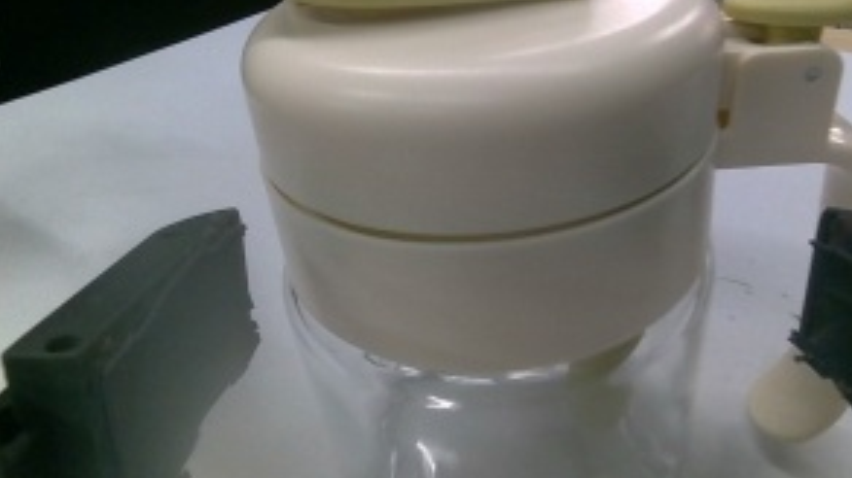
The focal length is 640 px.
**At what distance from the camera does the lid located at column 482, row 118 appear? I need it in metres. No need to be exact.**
Depth: 0.08 m.

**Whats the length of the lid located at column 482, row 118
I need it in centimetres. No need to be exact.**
Best guess, 7 cm.

